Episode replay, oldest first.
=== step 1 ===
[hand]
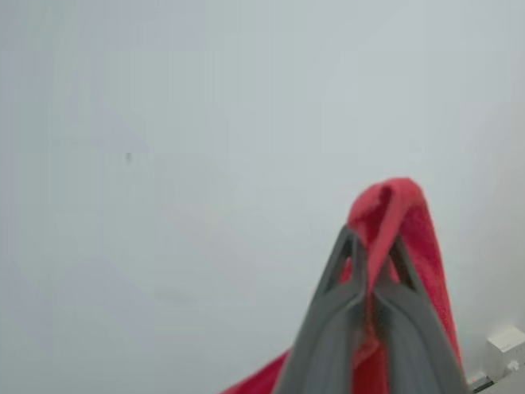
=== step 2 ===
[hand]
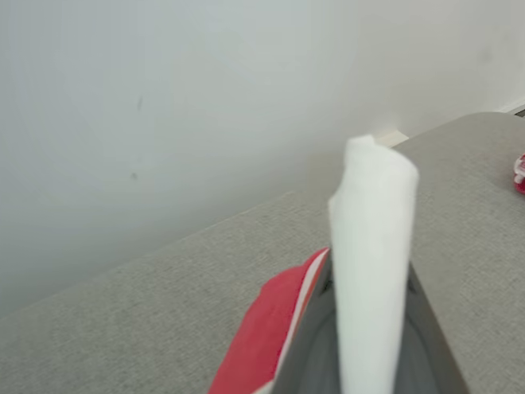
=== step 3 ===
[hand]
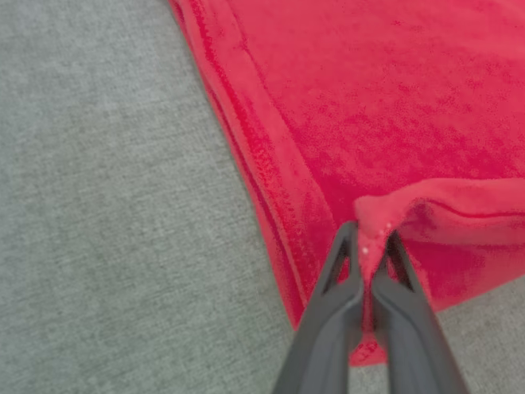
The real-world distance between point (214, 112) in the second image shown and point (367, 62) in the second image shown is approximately 0.268 meters.
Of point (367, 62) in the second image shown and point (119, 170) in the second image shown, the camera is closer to point (119, 170) in the second image shown.
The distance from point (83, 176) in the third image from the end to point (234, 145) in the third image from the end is 0.127 meters.
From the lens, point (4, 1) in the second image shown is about 0.348 meters away.
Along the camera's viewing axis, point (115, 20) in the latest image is 0.159 meters out.
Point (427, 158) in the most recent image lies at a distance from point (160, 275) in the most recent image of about 0.105 meters.
